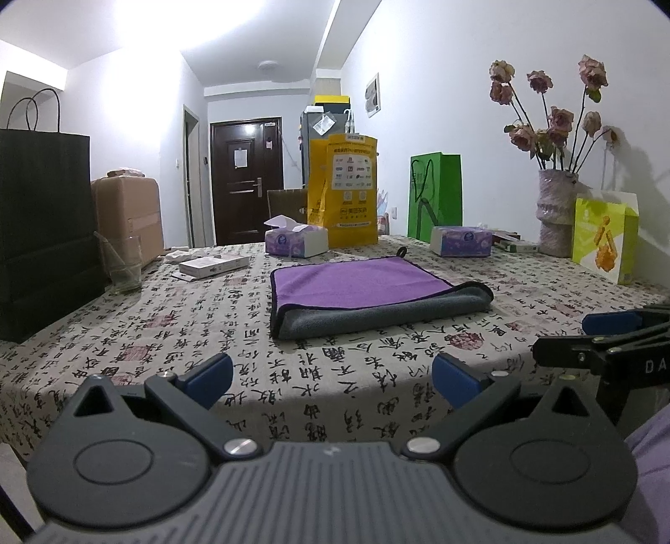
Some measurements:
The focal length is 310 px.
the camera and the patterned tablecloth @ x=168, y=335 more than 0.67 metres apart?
nope

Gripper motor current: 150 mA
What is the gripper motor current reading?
The gripper motor current is 150 mA.

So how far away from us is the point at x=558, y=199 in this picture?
0.646 metres

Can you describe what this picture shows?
A gripper faces a table with a patterned cloth, holding a partly folded purple and grey cloth, several bags, tissue packs and a vase of flowers, with a dark door in the background.

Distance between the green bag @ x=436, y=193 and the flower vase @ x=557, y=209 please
0.353 metres

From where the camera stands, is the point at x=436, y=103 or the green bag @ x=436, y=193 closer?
the green bag @ x=436, y=193

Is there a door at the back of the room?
Yes, there is.

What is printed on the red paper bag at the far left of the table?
That bag is black, not red, and no print is visible on it.

